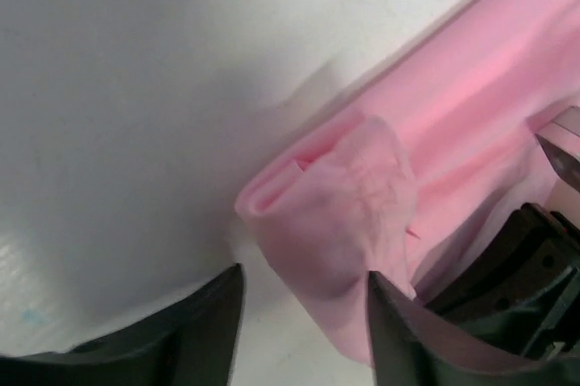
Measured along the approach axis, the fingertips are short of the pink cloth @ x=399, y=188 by 2.9 cm.
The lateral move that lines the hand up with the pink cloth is 3.7 cm to the right.
